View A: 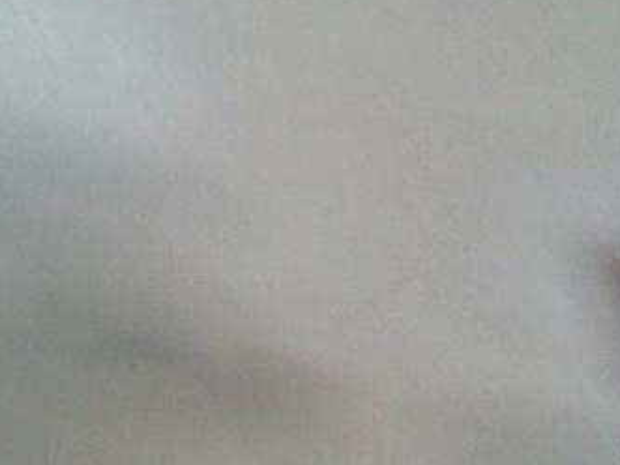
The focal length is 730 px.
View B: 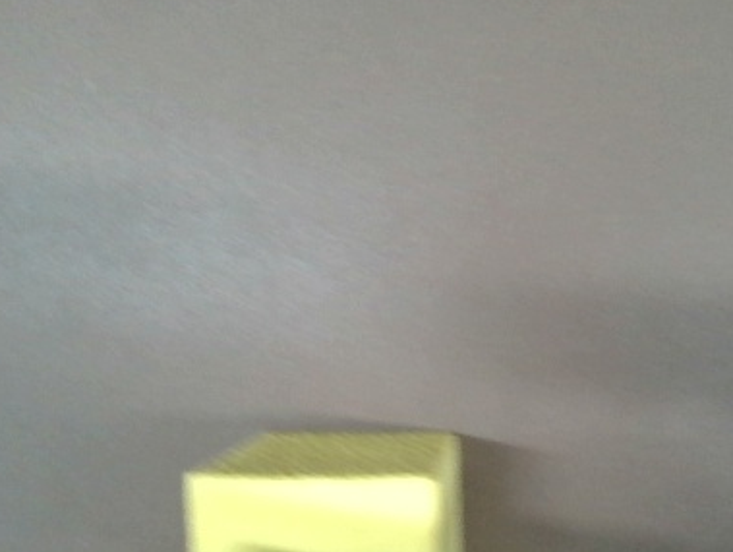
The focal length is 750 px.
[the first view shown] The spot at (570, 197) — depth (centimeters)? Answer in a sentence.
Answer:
The camera is 25.9 centimeters from the spot at (570, 197).
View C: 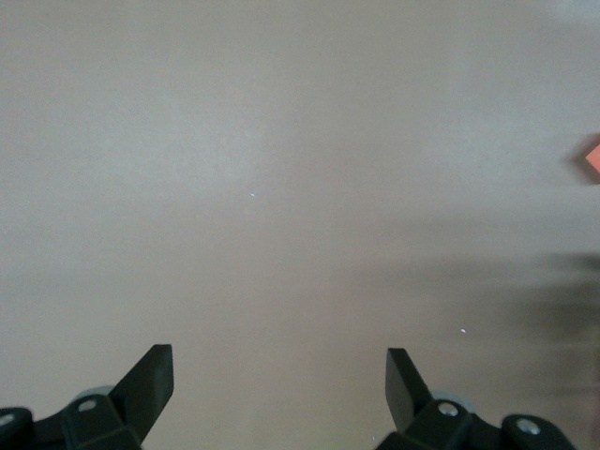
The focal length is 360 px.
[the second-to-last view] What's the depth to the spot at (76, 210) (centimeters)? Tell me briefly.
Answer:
Estimated at 24.6 centimeters.
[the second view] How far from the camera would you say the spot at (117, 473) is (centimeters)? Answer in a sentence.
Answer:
I'd say 24.2 centimeters.
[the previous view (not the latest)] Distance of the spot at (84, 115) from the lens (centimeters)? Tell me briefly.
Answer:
24.7 centimeters from the camera.
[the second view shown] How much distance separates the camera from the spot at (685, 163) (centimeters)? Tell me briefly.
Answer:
Estimated at 21.6 centimeters.
